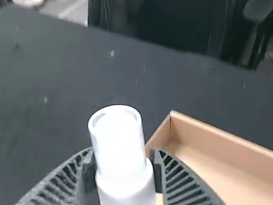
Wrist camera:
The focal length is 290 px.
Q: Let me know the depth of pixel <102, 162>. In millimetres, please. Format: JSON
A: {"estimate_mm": 114}
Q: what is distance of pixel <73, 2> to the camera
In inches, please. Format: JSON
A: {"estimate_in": 73.1}
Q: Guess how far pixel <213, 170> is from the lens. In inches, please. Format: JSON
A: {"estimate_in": 14.1}
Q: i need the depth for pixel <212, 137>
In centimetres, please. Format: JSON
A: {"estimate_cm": 35.1}
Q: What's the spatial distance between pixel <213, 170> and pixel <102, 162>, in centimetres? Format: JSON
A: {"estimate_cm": 27.3}
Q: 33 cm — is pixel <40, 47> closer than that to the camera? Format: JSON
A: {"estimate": false}
